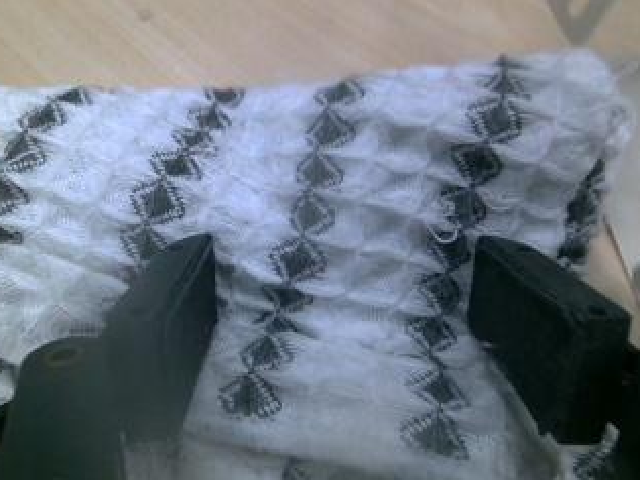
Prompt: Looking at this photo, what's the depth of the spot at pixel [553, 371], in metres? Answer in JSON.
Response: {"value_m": 0.071}

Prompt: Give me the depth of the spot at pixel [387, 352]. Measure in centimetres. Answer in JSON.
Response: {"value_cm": 9.1}

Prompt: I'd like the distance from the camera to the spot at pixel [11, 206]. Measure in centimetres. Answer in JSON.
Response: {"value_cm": 9.5}

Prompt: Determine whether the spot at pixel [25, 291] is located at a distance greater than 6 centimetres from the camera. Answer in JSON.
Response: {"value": true}

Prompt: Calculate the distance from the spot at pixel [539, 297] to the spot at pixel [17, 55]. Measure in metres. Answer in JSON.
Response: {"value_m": 0.177}

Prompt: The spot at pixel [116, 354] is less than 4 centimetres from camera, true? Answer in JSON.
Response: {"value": false}

